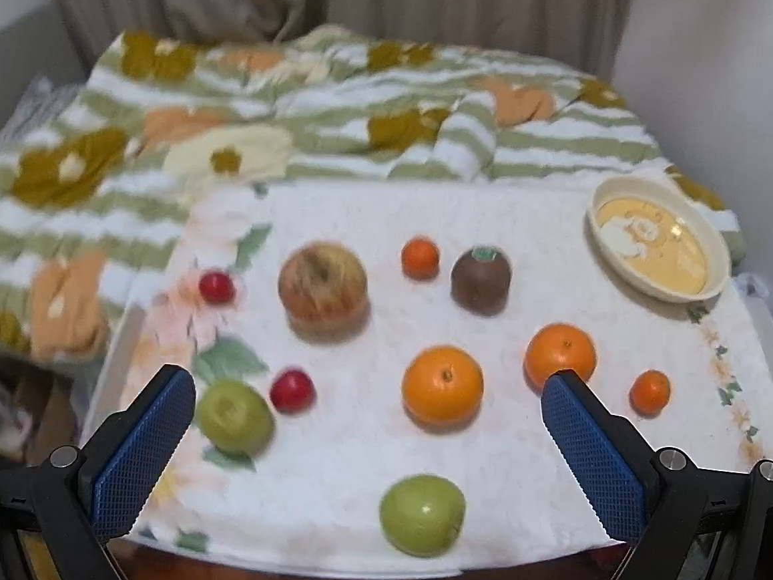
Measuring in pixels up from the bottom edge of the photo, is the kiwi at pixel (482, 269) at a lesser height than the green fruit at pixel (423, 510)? No.
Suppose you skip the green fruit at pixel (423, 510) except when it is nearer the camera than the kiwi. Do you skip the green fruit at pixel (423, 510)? No.
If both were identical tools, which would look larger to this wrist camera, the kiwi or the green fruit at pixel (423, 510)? The green fruit.
